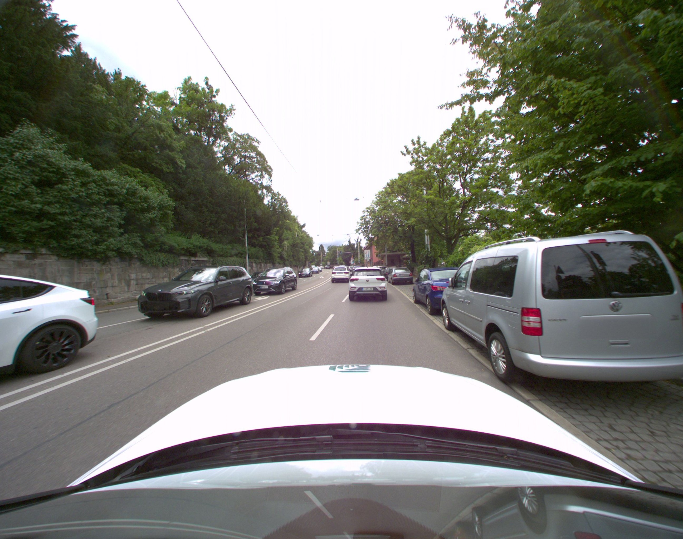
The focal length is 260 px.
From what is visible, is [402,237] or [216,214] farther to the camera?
[402,237]

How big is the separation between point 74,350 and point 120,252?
10.4 m

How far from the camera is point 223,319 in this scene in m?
7.98

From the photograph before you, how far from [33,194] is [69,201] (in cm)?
97

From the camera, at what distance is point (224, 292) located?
31.8ft

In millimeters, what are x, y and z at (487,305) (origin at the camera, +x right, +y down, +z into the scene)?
(2070, 535, 3738)

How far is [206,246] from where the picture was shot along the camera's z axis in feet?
61.4

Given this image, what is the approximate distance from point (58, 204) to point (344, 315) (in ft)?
37.6

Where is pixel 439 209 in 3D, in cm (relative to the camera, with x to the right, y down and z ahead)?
(595, -372, 1638)

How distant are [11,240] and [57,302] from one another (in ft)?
29.7

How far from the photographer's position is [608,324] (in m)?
2.70

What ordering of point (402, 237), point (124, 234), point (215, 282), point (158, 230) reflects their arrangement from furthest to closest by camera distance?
point (402, 237) > point (158, 230) > point (124, 234) > point (215, 282)

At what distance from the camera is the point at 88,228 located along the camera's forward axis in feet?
34.7

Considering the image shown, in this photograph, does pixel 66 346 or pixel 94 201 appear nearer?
pixel 66 346

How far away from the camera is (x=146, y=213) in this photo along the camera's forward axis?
1328 centimetres

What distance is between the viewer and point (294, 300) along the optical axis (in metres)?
12.3

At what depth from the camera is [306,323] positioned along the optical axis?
282 inches

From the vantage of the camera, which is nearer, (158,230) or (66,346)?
(66,346)

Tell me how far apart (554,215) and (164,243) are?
60.4 ft

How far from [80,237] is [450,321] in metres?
15.1

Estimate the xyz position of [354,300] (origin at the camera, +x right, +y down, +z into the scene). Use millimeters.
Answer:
(362, 1492, 12024)

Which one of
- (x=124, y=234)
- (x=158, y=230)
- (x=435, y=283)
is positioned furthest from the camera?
(x=158, y=230)

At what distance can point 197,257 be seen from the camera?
18251 mm
